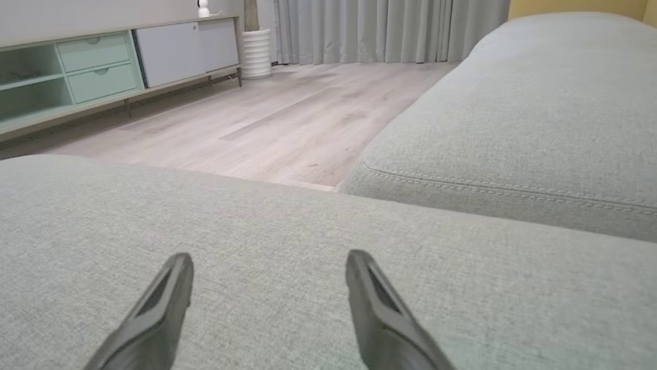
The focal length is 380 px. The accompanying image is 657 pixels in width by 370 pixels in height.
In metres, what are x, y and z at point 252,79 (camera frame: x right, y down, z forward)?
(-0.640, -0.882, 3.280)

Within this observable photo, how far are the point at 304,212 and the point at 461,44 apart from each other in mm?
3446

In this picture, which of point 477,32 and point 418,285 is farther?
point 477,32

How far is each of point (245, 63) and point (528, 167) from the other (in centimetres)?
305.2

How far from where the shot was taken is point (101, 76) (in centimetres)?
192.7

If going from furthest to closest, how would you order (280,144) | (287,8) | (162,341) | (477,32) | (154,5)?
(287,8) → (477,32) → (154,5) → (280,144) → (162,341)

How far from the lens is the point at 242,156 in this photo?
151.3 cm

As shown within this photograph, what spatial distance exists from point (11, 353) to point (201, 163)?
140.7 centimetres

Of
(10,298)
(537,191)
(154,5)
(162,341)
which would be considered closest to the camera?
(162,341)

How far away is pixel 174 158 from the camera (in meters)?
1.535

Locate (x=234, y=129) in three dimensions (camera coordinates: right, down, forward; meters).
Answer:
(-0.467, -0.277, 1.894)

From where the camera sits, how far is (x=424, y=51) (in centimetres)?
343.1

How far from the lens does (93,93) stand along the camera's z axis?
190.2 centimetres

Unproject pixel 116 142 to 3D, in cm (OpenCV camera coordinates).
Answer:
(-105.1, -22.1, 180.1)

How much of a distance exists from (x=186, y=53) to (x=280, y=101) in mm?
686

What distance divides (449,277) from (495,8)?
3.475 meters

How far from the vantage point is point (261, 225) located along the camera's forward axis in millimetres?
213

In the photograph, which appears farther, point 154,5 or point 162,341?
point 154,5

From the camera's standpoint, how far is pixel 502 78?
0.645 meters

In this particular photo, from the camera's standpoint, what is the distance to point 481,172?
1.288 feet

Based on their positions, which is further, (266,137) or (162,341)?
(266,137)

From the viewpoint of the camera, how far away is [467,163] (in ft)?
1.323

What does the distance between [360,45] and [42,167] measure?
353.6cm
